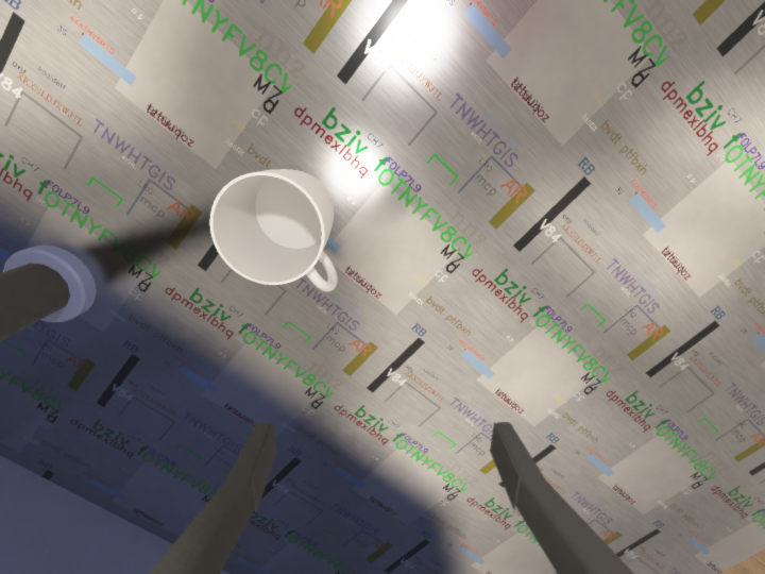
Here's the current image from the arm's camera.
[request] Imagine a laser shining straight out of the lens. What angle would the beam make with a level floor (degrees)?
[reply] Roughly 69°
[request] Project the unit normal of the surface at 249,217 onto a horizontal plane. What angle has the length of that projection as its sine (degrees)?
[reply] Roughly 86°
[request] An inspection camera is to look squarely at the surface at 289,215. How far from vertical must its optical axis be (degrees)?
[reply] Roughly 0°
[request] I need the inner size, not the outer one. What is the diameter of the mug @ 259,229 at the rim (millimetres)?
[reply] Roughly 92 millimeters
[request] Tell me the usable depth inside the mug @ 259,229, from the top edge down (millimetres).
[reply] Roughly 100 millimeters
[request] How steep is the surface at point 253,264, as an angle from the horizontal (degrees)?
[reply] Roughly 89°
